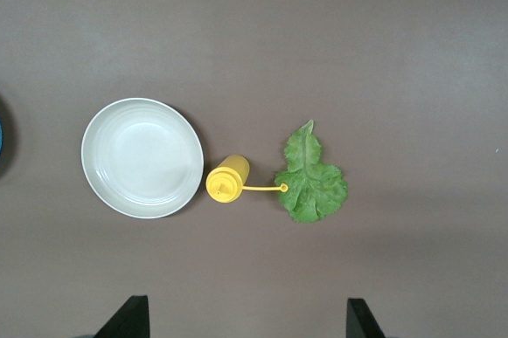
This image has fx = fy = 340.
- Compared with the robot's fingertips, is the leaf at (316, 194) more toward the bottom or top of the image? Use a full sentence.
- The leaf at (316, 194) is closer to the top edge than the robot's fingertips.
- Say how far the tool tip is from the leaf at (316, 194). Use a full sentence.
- Distance from the claw tips to the leaf at (316, 194) is estimated at 0.421 m.
